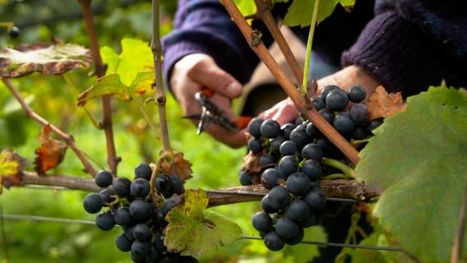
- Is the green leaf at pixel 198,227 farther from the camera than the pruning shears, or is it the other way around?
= pruning shears
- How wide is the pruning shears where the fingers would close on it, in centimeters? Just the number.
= 4.1
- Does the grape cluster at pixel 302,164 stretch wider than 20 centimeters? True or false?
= False.
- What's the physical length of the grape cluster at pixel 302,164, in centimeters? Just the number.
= 15.9
